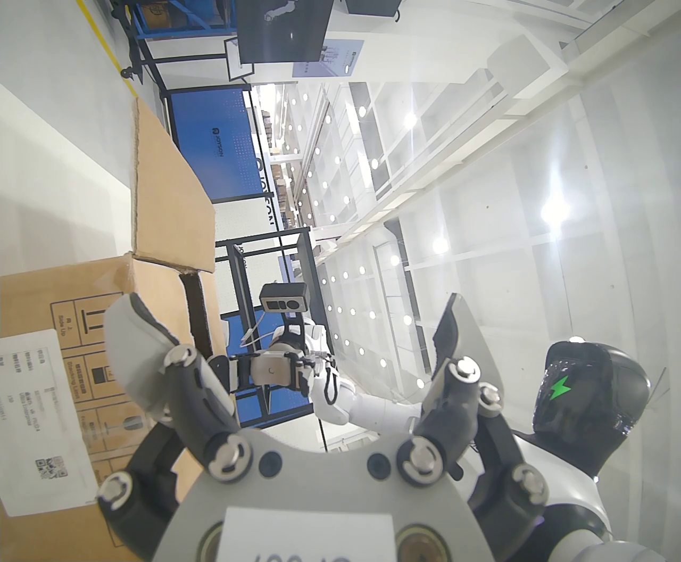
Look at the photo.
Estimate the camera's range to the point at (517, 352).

Measured from the camera, the point at (517, 352) is 4.23 m away.

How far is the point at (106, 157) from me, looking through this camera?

The point at (106, 157) has a depth from the camera of 1.58 m.

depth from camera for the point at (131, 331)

The distance between the camera and the point at (131, 331) comes out to 0.08 m.

